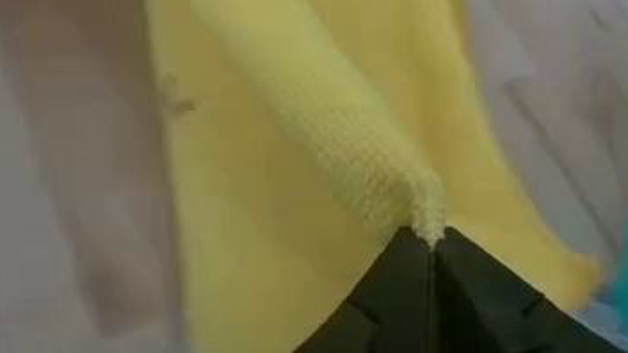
Seen from the camera, point <134, 82> lies at a depth of 18.3 cm.
Seen from the camera, point <214, 348> lies at a depth of 15.4 cm.
Seen from the camera, point <477, 202> lies at a depth of 18.0 cm.
Seen from the camera, point <159, 295> lies at a depth of 15.9 cm.
